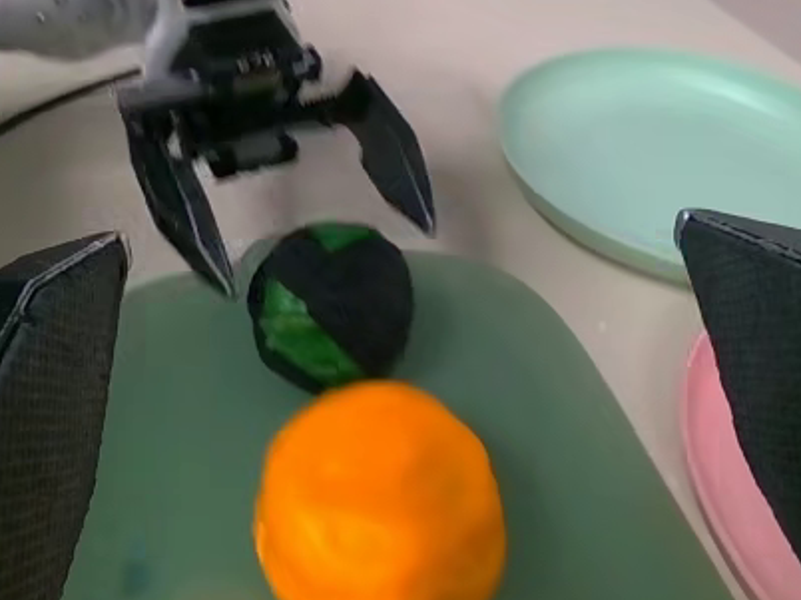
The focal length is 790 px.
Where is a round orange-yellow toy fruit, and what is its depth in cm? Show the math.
Position in the image: (379, 531)
Edge pixels: (259, 560), (495, 486)
Apparent size = sqrt((495 - 259)**2 + (560 - 486)**2) = 247 px
True size ~ 6.7 cm
Depth = focal length * true size / apparent size = 790 * 6.7 / 247 = 21.4 cm
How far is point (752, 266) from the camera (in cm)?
8.5
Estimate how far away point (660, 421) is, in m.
0.283
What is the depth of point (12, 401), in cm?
6.7
